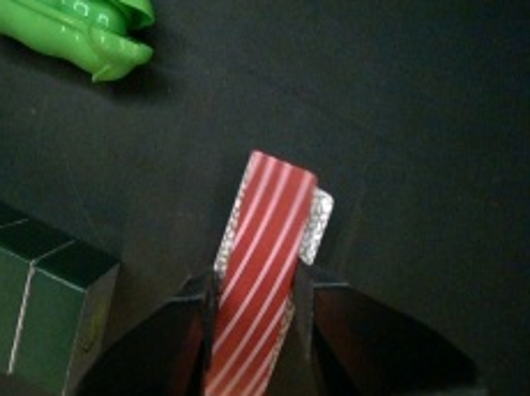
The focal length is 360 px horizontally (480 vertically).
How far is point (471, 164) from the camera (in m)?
0.158
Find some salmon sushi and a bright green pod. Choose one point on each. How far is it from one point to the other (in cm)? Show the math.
Salmon sushi: at (261, 279), depth: about 13.9 cm
Bright green pod: at (56, 10), depth: about 12.9 cm
Difference in the image plane: about 10.5 cm
Depth difference = 13.9 - 12.9 = 1.0 cm
Total distance = sqrt(difference in the image plane^2 + depth difference^2) = sqrt(10.5^2 + 1.0^2) = 10.5 cm
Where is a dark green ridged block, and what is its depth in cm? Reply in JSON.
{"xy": [21, 279], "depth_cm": 13.2}
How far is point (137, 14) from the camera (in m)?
0.134
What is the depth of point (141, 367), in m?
0.080
